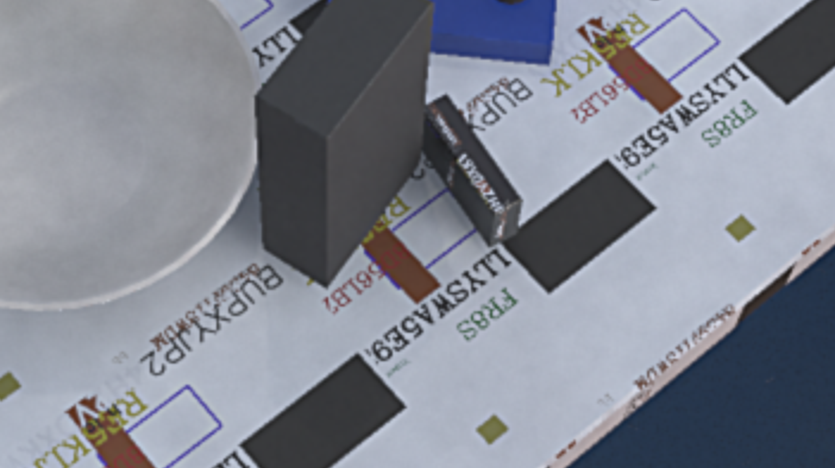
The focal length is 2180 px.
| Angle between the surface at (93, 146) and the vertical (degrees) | 90 |
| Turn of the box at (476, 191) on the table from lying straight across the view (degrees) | 58 |
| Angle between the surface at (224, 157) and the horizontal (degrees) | 45 |
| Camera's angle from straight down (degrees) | 25 |
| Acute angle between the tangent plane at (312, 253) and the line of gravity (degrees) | 0 |
